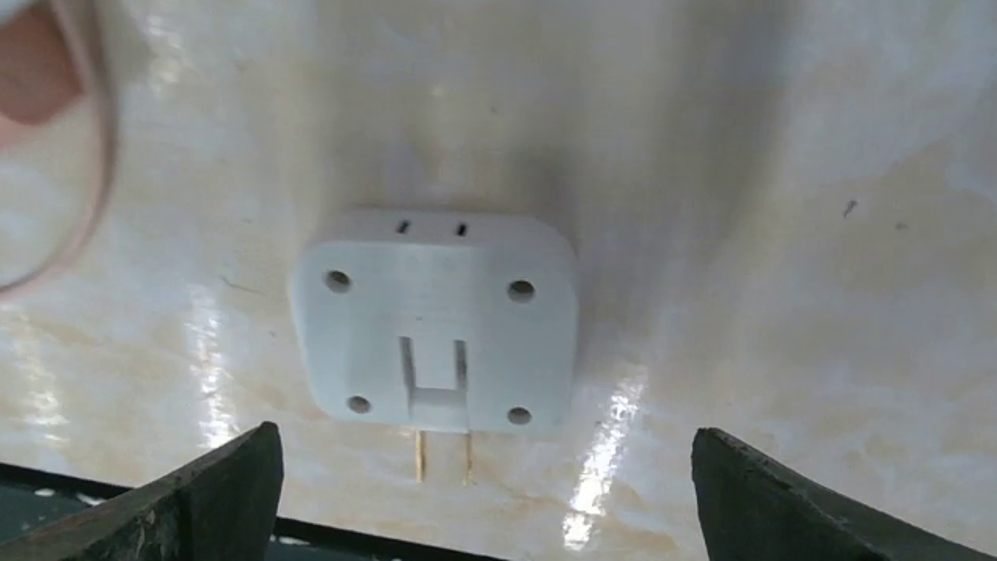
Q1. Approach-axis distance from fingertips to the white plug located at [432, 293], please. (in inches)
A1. About 0.9 inches.

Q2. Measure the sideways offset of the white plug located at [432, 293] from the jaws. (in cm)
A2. 1.2 centimeters to the left.

